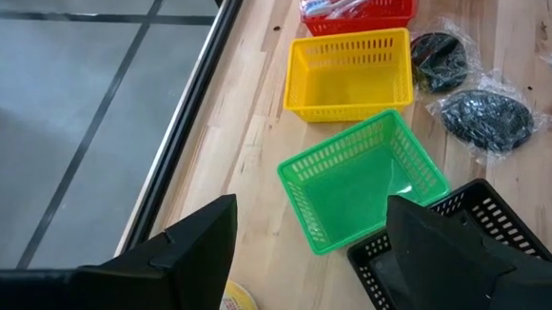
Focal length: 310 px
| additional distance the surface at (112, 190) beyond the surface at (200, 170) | 43.7in |
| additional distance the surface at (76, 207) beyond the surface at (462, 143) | 48.3in |
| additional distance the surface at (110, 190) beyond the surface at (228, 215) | 57.8in |
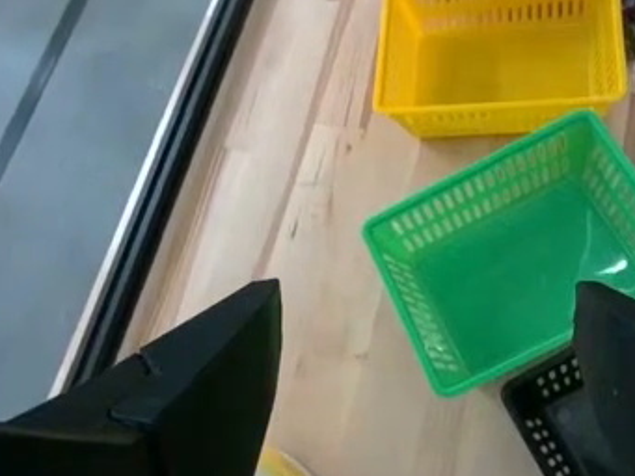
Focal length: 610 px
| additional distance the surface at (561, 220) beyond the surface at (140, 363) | 11.5in |
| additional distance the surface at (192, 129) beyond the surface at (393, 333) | 4.2in |
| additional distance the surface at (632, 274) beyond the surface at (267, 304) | 9.7in |
